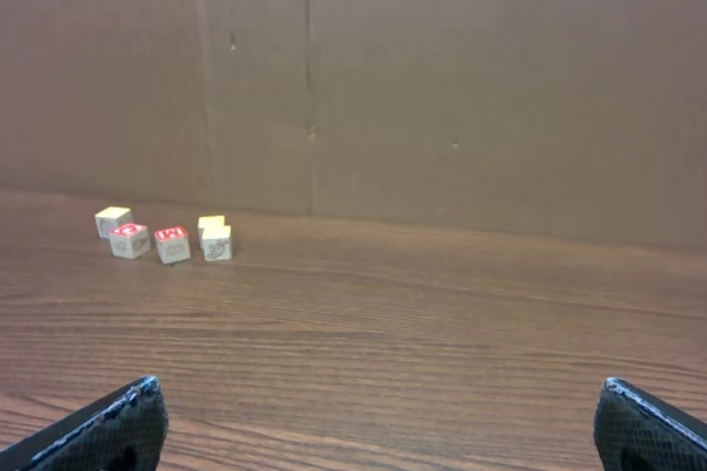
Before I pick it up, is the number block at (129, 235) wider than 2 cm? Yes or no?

yes

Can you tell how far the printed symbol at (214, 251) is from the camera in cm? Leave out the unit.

51

